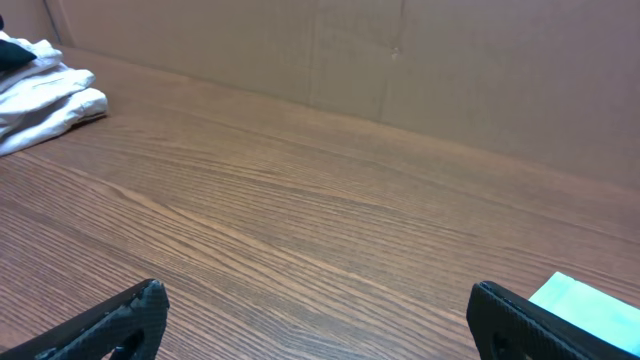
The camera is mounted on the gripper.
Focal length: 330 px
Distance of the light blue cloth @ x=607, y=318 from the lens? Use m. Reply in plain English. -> It's about 0.300 meters away.
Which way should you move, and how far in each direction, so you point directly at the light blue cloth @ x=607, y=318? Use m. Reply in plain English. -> You'd go 0.270 meters to the right and 0.172 meters down.
